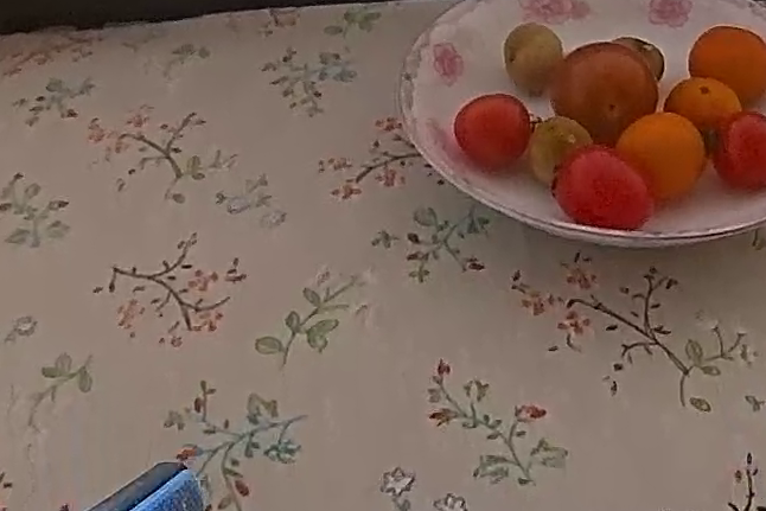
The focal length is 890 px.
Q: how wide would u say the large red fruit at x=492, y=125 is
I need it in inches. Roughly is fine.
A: 1
